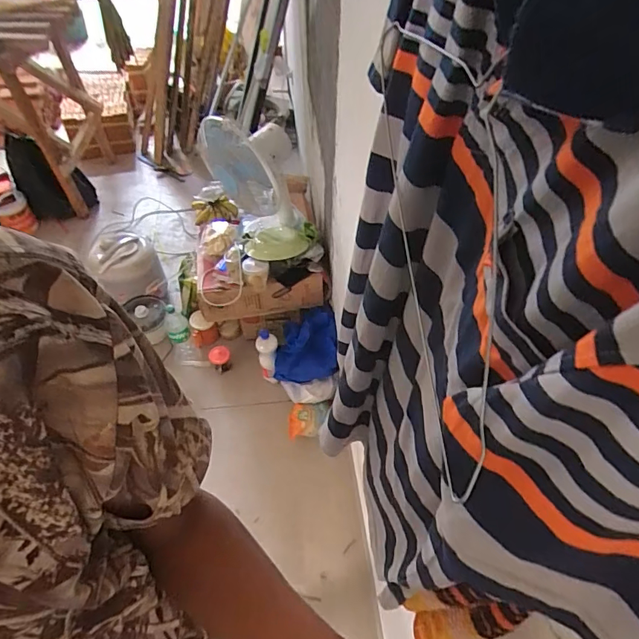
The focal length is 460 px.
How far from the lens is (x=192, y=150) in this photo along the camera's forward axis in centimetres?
261.7

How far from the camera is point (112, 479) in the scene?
21.4cm

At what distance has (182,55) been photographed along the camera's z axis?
7.865 feet

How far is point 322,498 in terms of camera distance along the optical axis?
146.7cm

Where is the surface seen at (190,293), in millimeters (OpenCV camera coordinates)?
(-513, -102, 1818)

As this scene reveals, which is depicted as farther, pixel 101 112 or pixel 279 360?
pixel 101 112

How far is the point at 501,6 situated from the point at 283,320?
4.995 feet

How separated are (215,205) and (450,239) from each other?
1416mm

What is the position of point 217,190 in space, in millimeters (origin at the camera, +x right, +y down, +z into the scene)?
(-359, -453, 1603)

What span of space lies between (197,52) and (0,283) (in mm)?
2812

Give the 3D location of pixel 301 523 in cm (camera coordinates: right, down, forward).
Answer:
(-5.7, 65.0, 145.7)

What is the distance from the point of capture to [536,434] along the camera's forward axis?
195 mm

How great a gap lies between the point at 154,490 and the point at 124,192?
2.460m

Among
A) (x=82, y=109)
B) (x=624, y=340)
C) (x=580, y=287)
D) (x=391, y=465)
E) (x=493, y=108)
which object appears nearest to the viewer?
(x=624, y=340)

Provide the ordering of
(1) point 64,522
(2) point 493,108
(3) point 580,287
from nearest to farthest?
(3) point 580,287 → (1) point 64,522 → (2) point 493,108

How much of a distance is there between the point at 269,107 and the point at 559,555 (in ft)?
8.570

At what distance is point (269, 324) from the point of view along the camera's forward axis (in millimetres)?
1720

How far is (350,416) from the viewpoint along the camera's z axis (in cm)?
58.4

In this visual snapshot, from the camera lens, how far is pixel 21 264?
0.190m

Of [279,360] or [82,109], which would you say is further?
[82,109]

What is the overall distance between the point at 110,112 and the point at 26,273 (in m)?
2.601

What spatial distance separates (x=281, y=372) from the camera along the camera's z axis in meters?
1.581

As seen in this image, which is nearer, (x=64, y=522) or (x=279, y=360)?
(x=64, y=522)
